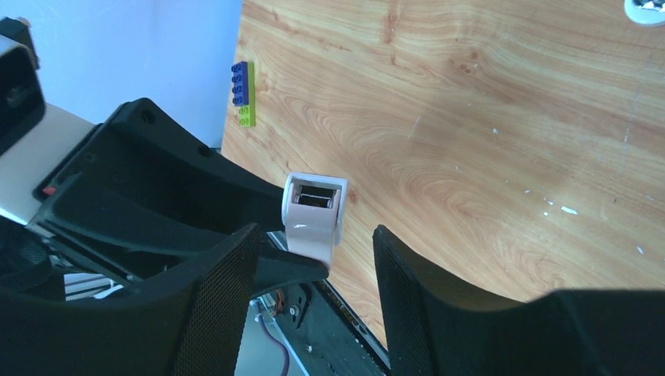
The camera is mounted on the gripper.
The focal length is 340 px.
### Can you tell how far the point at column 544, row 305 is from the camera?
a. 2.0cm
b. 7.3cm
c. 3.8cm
c.

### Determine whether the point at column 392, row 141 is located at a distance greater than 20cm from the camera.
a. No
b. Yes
b.

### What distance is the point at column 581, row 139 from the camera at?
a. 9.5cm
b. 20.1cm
b.

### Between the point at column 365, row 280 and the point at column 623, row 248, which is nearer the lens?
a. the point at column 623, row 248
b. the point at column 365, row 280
a.

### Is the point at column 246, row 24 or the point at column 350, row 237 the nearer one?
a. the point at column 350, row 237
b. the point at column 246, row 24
a.

